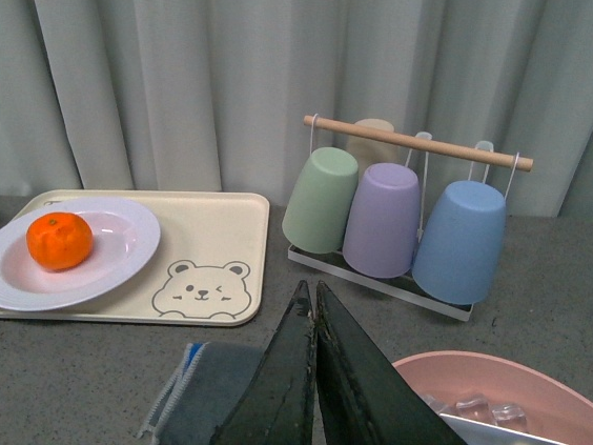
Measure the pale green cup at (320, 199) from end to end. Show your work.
True size ~ 12.2 cm
Edges: (308, 250), (334, 147)
Size in pixels = sqrt((334 - 308)**2 + (250 - 147)**2) = 106 px
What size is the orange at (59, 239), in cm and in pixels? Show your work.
True size ~ 7.1 cm
Edges: (59, 213), (59, 269)
Size in pixels = 269 - 213 = 56 px
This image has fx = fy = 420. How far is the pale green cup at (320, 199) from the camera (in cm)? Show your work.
Distance from the camera = focal length * true size / size in pixels = 420 * 12.2 / 106 = 48.3 cm
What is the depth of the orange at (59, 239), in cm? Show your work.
Distance from the camera = focal length * true size / size in pixels = 420 * 7.1 / 56 = 53.2 cm
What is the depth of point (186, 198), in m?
0.686
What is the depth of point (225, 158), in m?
0.665
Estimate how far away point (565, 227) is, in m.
0.618
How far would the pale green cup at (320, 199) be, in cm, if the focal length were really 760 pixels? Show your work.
Distance from the camera = focal length * true size / size in pixels = 760 * 12.2 / 106 = 87.5 cm
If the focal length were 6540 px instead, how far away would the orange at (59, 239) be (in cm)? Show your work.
Distance from the camera = focal length * true size / size in pixels = 6540 * 7.1 / 56 = 829.2 cm
